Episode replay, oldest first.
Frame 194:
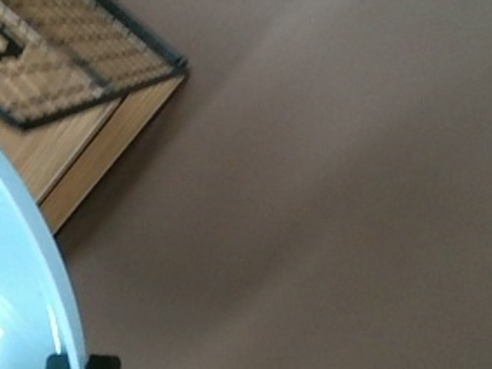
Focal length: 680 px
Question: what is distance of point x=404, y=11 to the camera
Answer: 41.0 centimetres

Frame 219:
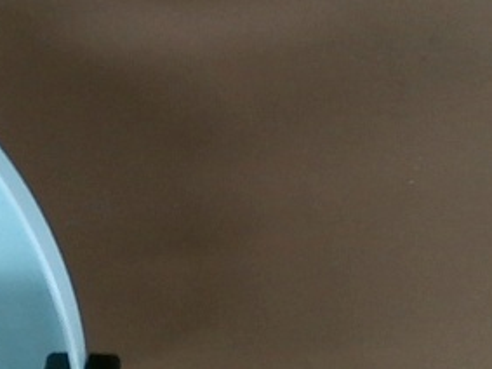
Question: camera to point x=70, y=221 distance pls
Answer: 27.9 centimetres

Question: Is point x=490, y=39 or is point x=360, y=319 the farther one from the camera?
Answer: point x=360, y=319

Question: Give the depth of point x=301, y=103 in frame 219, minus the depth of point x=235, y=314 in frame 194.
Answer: -20.2 centimetres

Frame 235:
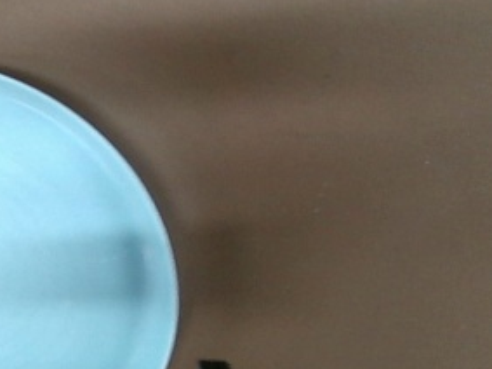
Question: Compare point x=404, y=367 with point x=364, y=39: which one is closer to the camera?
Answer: point x=364, y=39

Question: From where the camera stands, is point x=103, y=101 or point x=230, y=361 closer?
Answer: point x=103, y=101

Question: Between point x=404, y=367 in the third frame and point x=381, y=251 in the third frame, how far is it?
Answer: 5.3 centimetres

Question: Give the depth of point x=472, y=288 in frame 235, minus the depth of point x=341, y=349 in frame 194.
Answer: -18.5 centimetres

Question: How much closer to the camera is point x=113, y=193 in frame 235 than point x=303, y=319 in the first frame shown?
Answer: 20.8 centimetres

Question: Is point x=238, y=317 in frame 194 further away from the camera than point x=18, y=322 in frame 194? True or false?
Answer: true

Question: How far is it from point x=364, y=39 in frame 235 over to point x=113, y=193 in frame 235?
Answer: 10.8 centimetres

